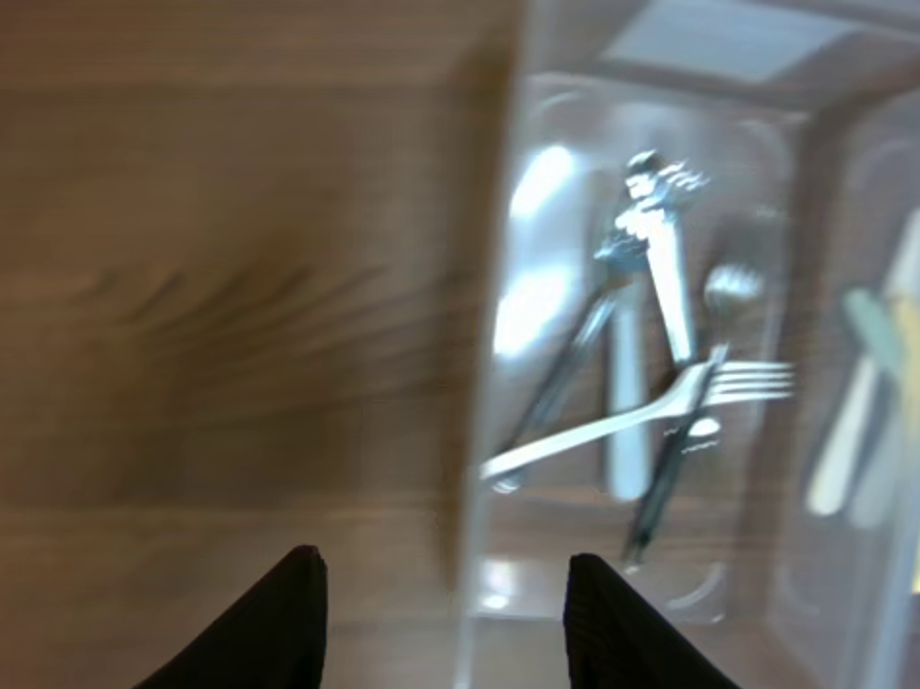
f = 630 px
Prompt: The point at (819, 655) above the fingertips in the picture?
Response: No

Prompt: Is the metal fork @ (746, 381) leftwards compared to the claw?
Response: No

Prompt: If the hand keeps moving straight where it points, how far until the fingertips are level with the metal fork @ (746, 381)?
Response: Around 23.8 centimetres

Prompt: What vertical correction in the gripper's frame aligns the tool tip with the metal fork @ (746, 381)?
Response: Down 9.8 centimetres

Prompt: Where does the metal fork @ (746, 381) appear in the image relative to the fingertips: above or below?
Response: Above

